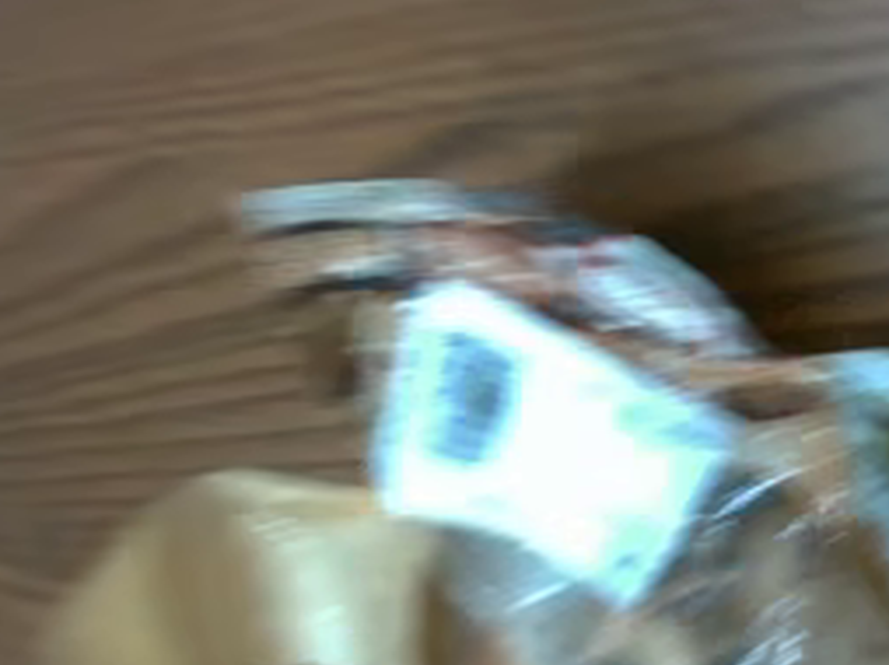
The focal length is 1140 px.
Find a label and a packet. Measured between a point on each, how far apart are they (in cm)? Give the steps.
Label: pixel (544, 449), depth ≈ 17.1 cm
Packet: pixel (572, 663), depth ≈ 18.6 cm
Gap in the image plane ≈ 3.5 cm
Depth gap = 18.6 - 17.1 = 1.5 cm
Straight-line distance = sqrt(gap in the image plane^2 + depth gap^2) = sqrt(3.5^2 + 1.5^2) = 3.8 cm
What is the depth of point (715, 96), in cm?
19.1
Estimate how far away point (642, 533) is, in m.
0.171
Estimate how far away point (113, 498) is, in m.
0.316
